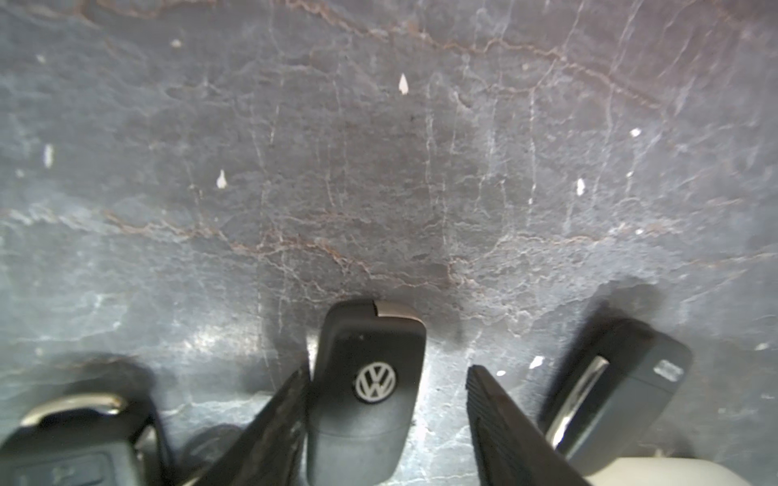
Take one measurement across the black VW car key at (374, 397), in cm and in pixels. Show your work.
Actual size ≈ 3.3 cm
Edge pixels: (311, 386), (414, 404)
Size in pixels = sqrt((414 - 311)^2 + (404 - 386)^2) = 105 px
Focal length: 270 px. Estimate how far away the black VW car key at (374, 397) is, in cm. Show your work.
Distance from the camera = focal length * actual size / size in pixels = 270 * 3.3 / 105 = 8.5 cm
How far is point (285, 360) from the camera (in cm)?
9.0
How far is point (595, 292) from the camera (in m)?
0.109
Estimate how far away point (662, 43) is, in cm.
9.0
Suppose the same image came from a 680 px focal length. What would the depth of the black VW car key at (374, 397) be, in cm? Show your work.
Distance from the camera = focal length * actual size / size in pixels = 680 * 3.3 / 105 = 21.4 cm
